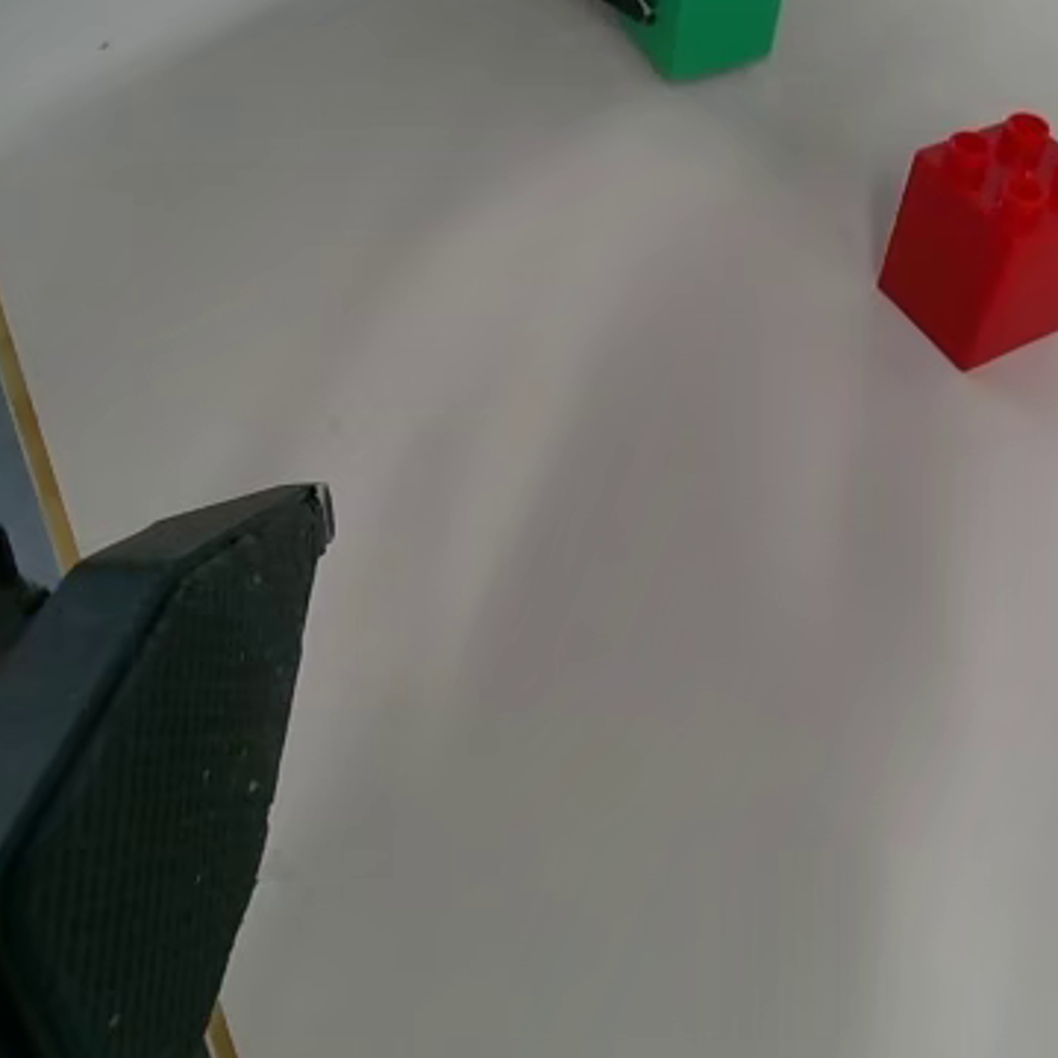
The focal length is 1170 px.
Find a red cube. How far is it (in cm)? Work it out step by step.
Position in the image: (1006, 218)
Edge pixels: (941, 349), (1045, 125)
Apparent size = √((1045 − 941)² + (349 − 125)²) = 247 px
True size ≈ 5.0 cm
Distance = focal length × true size / apparent size = 1170 × 5.0 / 247 = 23.7 cm
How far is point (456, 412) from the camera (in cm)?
22.9
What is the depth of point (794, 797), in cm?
18.2
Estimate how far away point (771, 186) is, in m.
0.282
